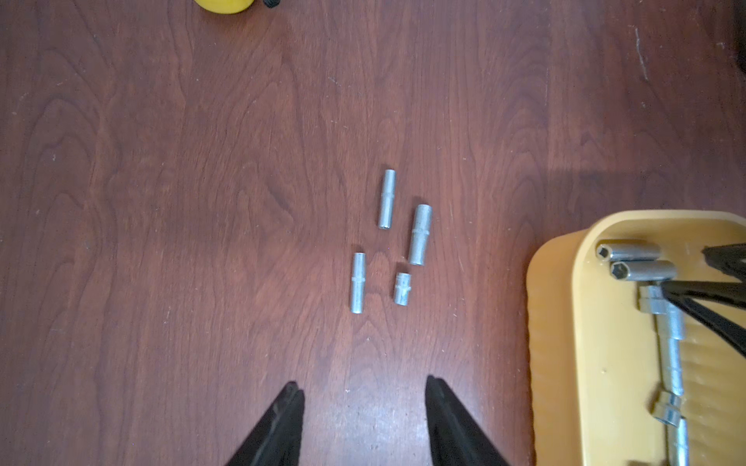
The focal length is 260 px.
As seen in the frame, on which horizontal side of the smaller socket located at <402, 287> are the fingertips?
left

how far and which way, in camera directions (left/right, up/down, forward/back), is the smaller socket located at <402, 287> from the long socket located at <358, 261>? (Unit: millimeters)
right by 36, down by 20, back by 0

